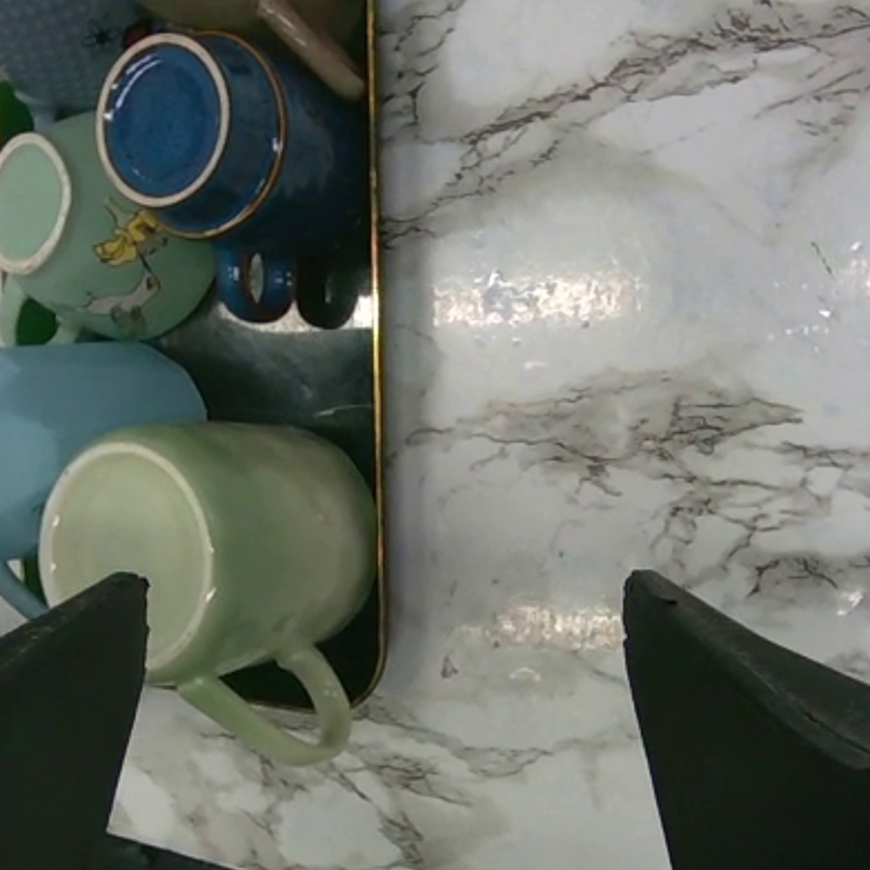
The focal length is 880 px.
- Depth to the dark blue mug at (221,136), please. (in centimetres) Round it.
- About 25 centimetres.
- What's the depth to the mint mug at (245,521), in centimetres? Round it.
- Somewhere near 26 centimetres.
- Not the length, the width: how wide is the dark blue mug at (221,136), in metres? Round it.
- I'd put it at 0.09 metres.
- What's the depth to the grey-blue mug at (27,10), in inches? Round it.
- About 12 inches from the camera.
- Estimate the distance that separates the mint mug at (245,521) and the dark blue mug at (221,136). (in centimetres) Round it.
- approx 11 centimetres
